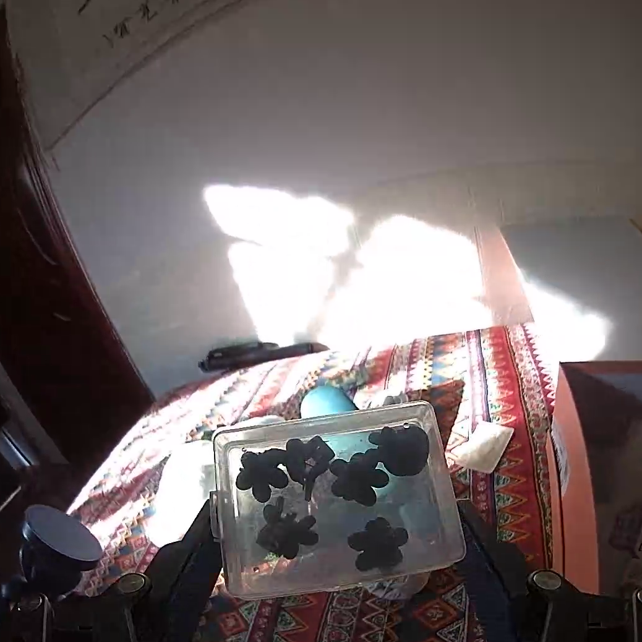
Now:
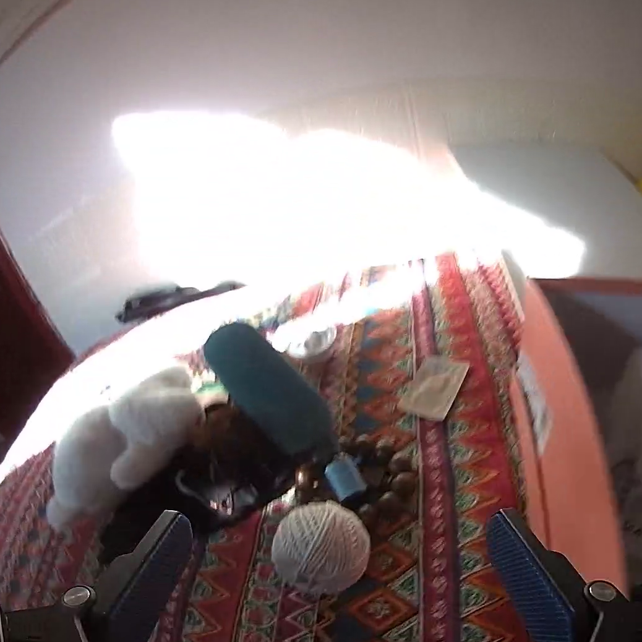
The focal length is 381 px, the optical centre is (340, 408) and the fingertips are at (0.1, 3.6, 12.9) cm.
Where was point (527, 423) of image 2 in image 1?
[556, 474]
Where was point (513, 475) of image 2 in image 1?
[543, 517]
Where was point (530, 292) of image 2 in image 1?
[558, 375]
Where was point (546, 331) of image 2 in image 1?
[568, 402]
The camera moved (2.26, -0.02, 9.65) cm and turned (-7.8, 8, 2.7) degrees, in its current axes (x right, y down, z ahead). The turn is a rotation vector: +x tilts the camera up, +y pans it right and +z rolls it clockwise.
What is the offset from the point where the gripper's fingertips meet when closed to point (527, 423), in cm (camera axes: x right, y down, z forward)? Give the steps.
Same point in image 1: (556, 474)
Lens distortion: too large to triangulate
Depth by eye ~ 27.3 cm
Right of the camera ~ 14.7 cm
Down from the camera ~ 1.2 cm
Offset = (right, down, depth) - fingertips = (14.7, 1.2, 27.3) - (0.1, 3.6, 12.9) = (14.6, -2.4, 14.4) cm
Between the fingers? no
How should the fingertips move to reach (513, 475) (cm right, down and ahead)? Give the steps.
Same point in image 1: (543, 517)
Lens distortion: too large to triangulate
Depth by eye ~ 28.3 cm
Right of the camera ~ 14.1 cm
Down from the camera ~ 5.4 cm
Offset = (right, down, depth) - fingertips = (14.1, 5.4, 28.3) - (0.1, 3.6, 12.9) = (14.0, 1.8, 15.4) cm
Between the fingers? no
